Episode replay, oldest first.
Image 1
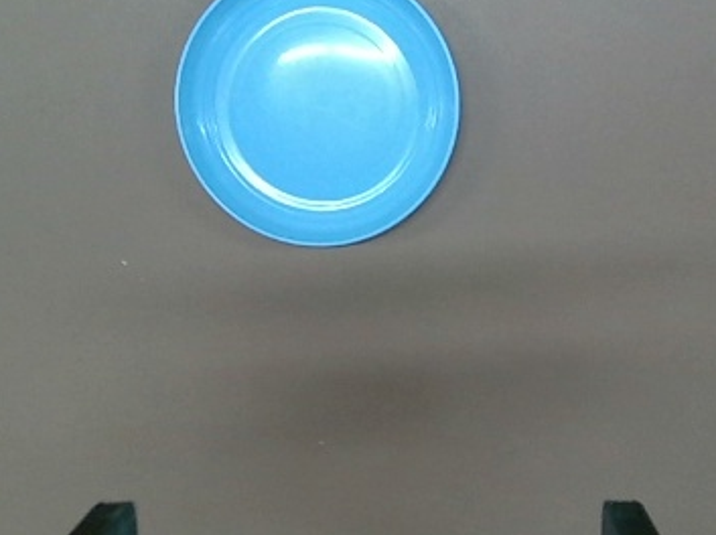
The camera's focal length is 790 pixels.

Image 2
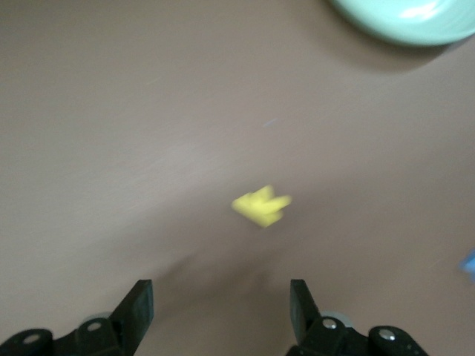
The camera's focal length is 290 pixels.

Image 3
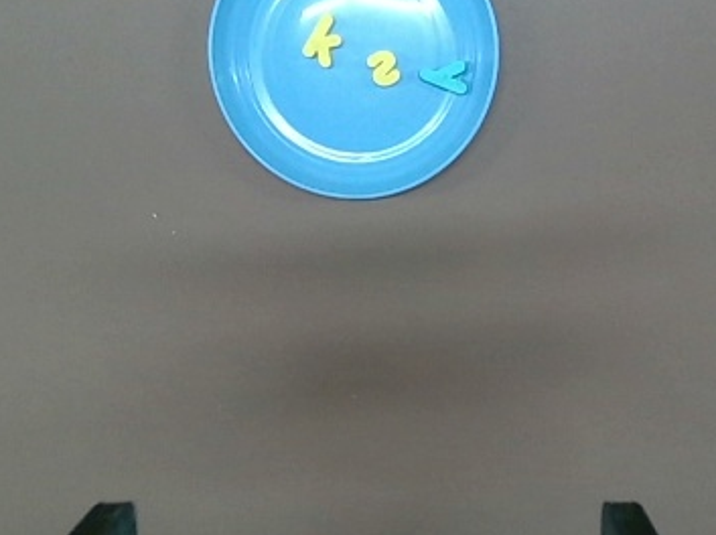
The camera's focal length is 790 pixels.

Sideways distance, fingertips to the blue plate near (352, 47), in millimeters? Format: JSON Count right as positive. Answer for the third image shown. {"right_mm": -40}
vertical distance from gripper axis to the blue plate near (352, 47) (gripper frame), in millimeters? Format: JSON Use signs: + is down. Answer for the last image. {"down_mm": -150}
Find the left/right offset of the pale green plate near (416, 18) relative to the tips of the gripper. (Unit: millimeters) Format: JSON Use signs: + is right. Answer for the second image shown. {"right_mm": 168}
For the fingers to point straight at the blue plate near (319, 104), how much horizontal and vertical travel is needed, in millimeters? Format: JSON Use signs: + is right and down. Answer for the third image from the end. {"right_mm": -64, "down_mm": -111}
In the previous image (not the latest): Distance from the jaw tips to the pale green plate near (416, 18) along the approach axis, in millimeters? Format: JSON {"answer_mm": 108}
